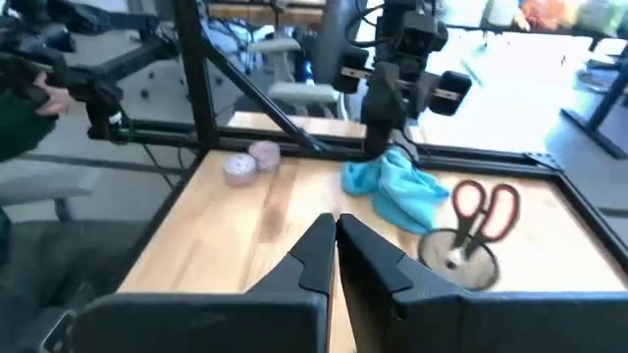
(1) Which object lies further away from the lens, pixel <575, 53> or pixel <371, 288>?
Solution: Measured from the camera, the farther of pixel <575, 53> and pixel <371, 288> is pixel <575, 53>.
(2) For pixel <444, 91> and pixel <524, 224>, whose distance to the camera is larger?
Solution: Of pixel <444, 91> and pixel <524, 224>, the one farther from the camera is pixel <524, 224>.
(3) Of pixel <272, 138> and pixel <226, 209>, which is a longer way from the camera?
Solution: When pixel <272, 138> and pixel <226, 209> are compared by camera distance, the farther is pixel <272, 138>.
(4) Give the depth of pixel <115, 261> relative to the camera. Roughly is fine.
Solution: The depth at pixel <115, 261> is 50cm.
